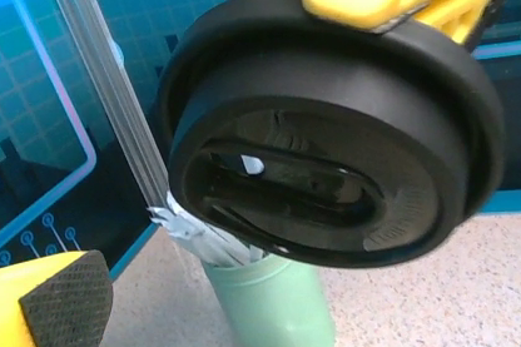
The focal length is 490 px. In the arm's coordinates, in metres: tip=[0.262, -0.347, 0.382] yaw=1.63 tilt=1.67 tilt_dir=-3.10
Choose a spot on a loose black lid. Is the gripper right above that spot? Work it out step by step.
Loose black lid: pixel (335, 153)
Where the gripper would land: below the image
Error right in the image ≈ 0.003 m
Error up in the image ≈ 0.019 m
Image right, in the arm's axes = (cos(yaw), sin(yaw)) = (cos(1.63), sin(1.63)) = (-0.059, 0.998)
Image up, in the arm's axes = (-sin(yaw), cos(yaw)) = (-0.998, -0.059)
Move = error right * image right + error up * image up = 0.003 * (-0.059, 0.998) + 0.019 * (-0.998, -0.059) = (-0.019, 0.002) m
Goal = tip + move = (0.262, -0.347) + (-0.019, 0.002) = (0.243, -0.345) m
Distance to move = sqrt((-0.019)^2 + 0.002^2) = 0.019 m
Lined up (within 0.02 m)? 0.019 < 0.02, so yes
